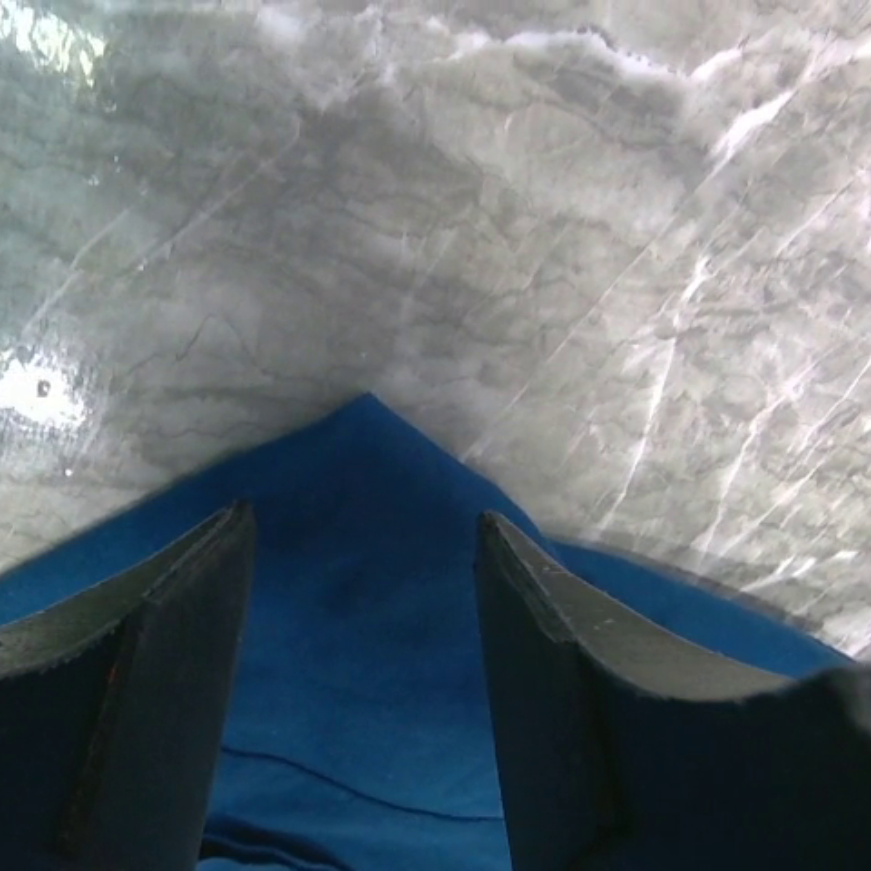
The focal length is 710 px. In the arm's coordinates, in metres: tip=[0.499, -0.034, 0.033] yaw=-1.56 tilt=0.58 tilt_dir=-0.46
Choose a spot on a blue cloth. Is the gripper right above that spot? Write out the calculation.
Blue cloth: at (360, 748)
Where the gripper would land: (348, 496)
Gap right in the image ~ 0.003 m
Gap up in the image ~ -0.080 m
Image right, in the arm's axes = (cos(yaw), sin(yaw)) = (cos(-1.56), sin(-1.56)) = (0.011, -1.000)
Image up, in the arm's axes = (-sin(yaw), cos(yaw)) = (1.000, 0.011)
Move = gap right * image right + gap up * image up = 0.003 * (0.011, -1.000) + (-0.080) * (1.000, 0.011) = (-0.080, -0.004) m
New position = tip + move = (0.499, -0.034) + (-0.080, -0.004) = (0.419, -0.038) m
Distance to move = sqrt((-0.080)**2 + (-0.004)**2) = 0.080 m
Lined up (within 0.02 m)? 0.080 >= 0.02, so no
